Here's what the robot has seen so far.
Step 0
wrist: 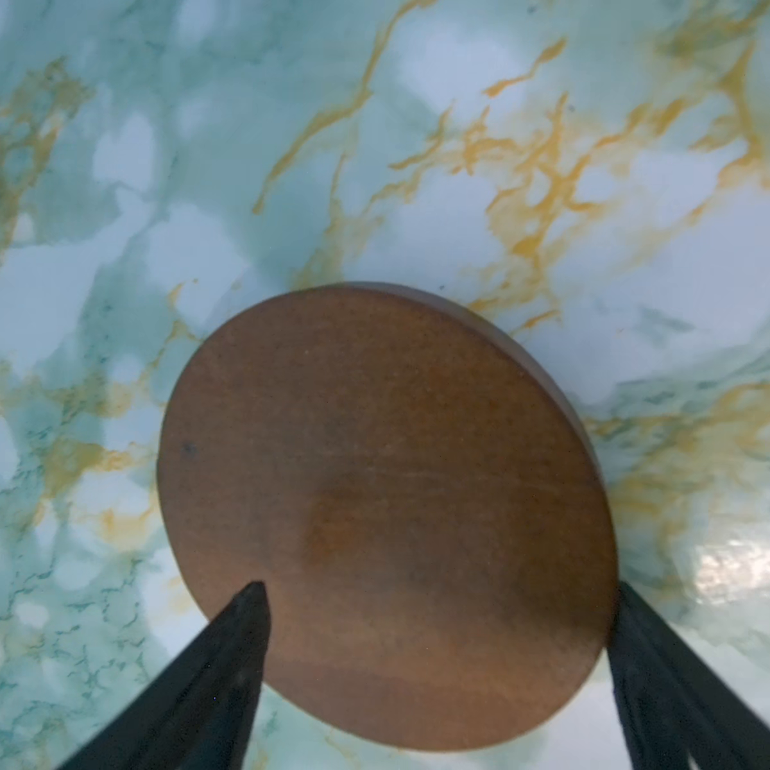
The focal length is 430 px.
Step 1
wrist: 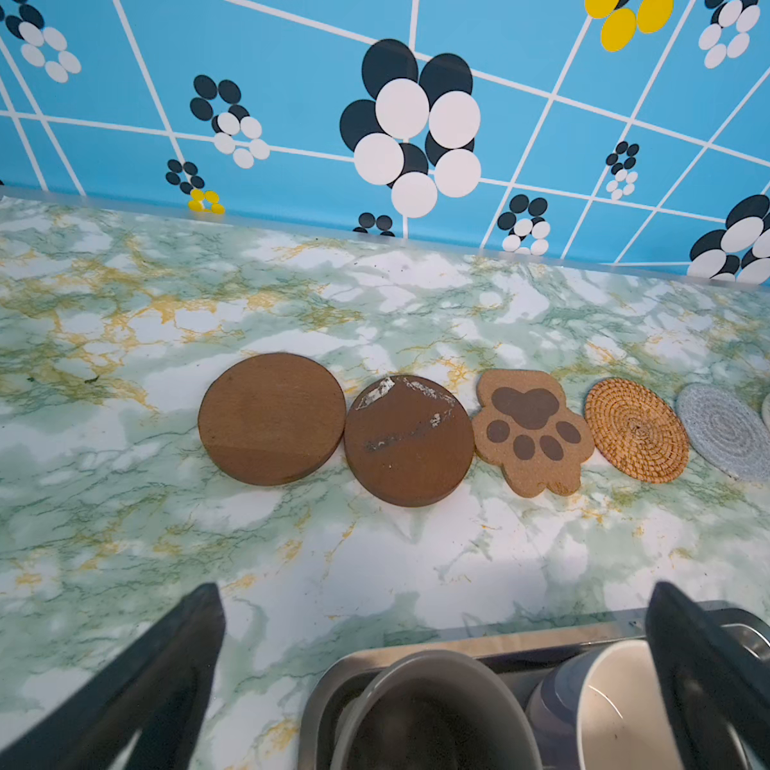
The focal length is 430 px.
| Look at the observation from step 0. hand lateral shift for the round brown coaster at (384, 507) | Left by 9 millimetres. |
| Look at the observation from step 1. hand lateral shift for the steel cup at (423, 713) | Left by 3 millimetres. |
